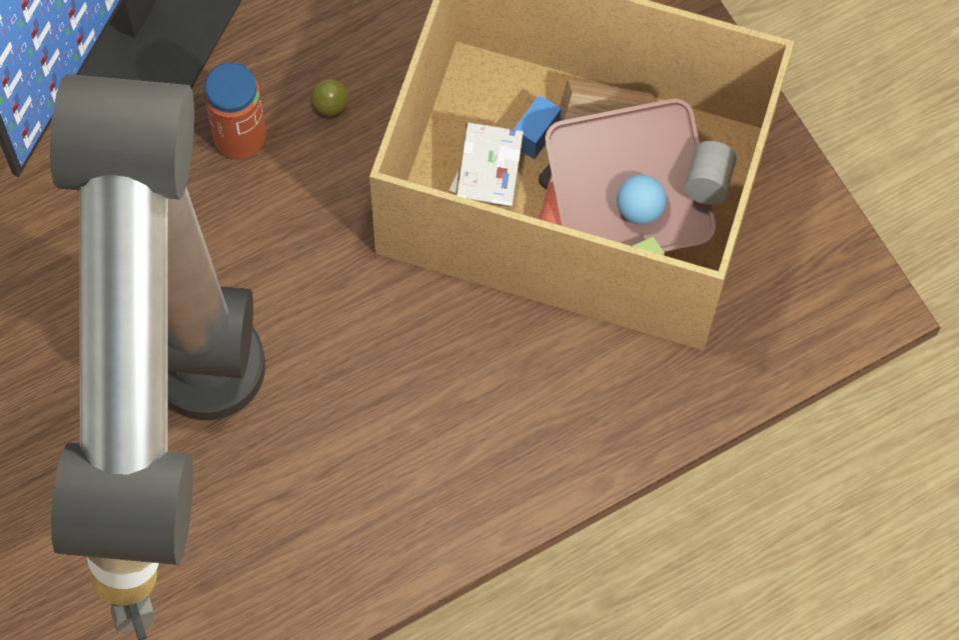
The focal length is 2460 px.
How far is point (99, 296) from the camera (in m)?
2.11
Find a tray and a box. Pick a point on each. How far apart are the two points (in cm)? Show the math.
Tray: pixel (619, 156), depth ≈ 282.1 cm
Box: pixel (488, 164), depth ≈ 284.4 cm
Difference in the image plane ≈ 15.0 cm
Depth difference = 284.4 - 282.1 = 2.3 cm
Straight-line distance = sqrt(difference in the image plane^2 + depth difference^2) = sqrt(15.0^2 + 2.3^2) = 15.2 cm
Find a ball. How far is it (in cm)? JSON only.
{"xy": [330, 97], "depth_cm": 291.0}
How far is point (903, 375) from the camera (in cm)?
381.0
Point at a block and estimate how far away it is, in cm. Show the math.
Pixel: (537, 125)
Opposite edges: (520, 149), (553, 104)
Apparent size = sqrt((553 - 520)^2 + (149 - 104)^2) = 56 px
Real size ≈ 6.6 cm
Depth = focal length * real size / apparent size = 2460 * 6.6 / 56 = 289.9 cm
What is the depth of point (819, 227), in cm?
290.1
